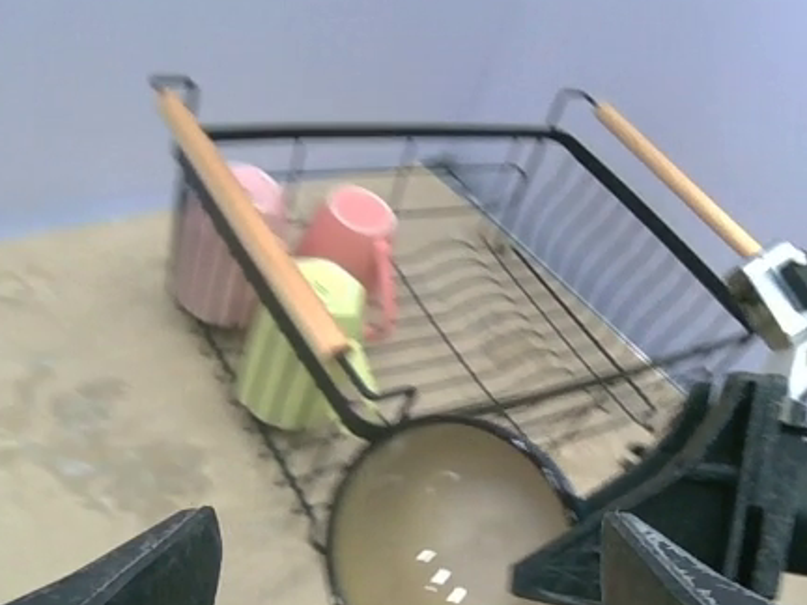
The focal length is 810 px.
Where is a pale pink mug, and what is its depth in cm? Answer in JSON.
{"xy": [352, 226], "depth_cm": 64.0}
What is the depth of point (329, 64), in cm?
80.6
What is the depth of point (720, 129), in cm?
81.9
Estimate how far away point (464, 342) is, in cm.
79.1
